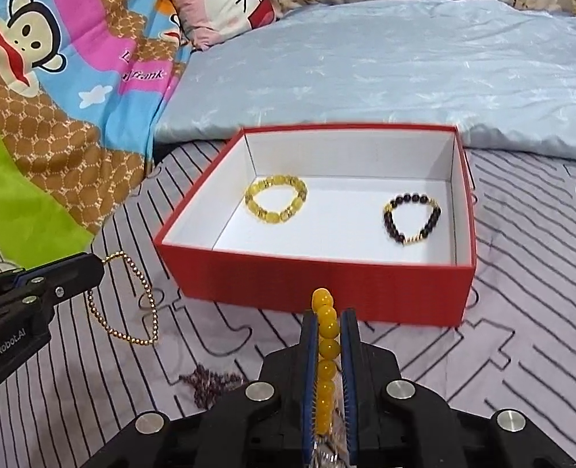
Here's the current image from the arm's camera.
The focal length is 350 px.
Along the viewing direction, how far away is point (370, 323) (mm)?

Roughly 247 mm.

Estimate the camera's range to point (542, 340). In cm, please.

Roughly 20 cm.

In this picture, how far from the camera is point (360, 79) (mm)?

Roughly 504 mm.

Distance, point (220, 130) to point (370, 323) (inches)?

Roughly 14 in.

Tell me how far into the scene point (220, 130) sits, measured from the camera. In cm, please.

Roughly 48 cm.

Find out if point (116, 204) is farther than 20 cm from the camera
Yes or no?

Yes.

